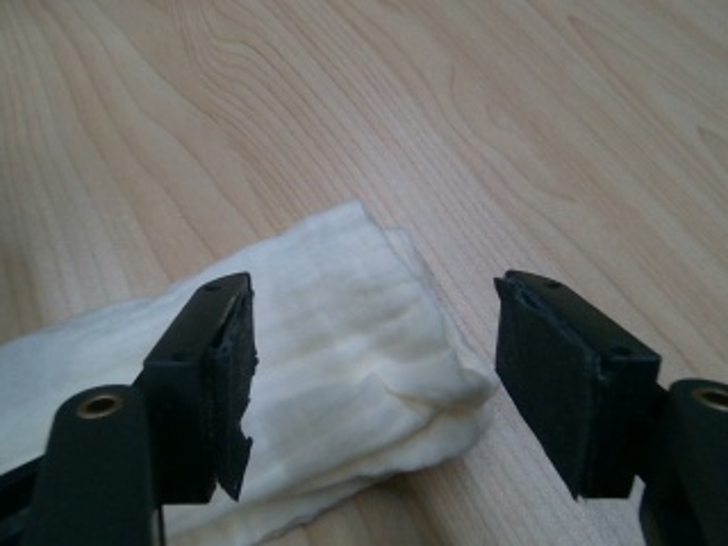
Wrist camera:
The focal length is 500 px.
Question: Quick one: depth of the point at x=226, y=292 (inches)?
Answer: 3.5 in.

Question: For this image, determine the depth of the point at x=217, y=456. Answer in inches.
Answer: 2.8 in.

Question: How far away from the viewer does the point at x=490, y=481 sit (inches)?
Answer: 4.9 in.

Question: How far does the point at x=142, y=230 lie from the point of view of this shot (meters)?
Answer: 0.162 m.

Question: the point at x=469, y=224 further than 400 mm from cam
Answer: No.

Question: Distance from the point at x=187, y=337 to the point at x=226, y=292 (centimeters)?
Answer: 1.7 cm.

